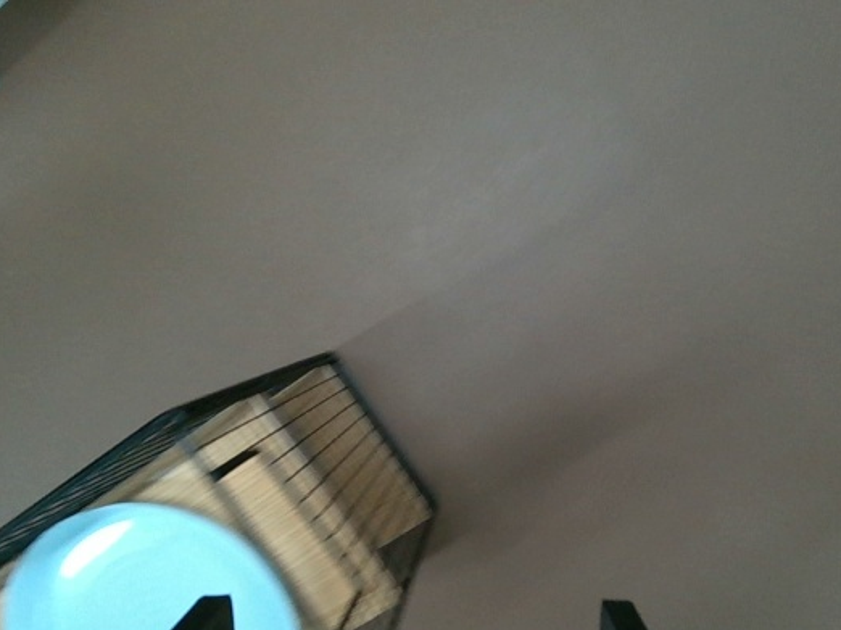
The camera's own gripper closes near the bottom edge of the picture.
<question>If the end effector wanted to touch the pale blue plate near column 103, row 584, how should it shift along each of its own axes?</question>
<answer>Left 19.9 cm, down 7.7 cm, forward 19.2 cm</answer>
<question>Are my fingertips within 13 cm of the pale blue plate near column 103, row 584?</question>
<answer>Nope</answer>
